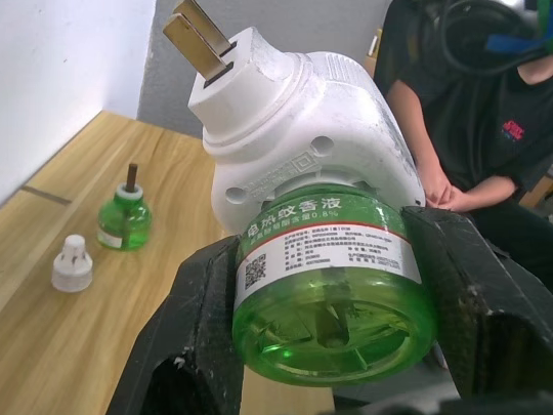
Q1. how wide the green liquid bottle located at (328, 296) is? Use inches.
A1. 1.4

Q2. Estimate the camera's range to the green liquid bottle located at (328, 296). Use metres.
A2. 0.071

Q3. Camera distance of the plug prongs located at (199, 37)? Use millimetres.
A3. 100

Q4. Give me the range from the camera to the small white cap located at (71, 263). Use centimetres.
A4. 26.9

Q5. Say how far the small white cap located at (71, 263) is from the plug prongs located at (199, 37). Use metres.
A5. 0.225

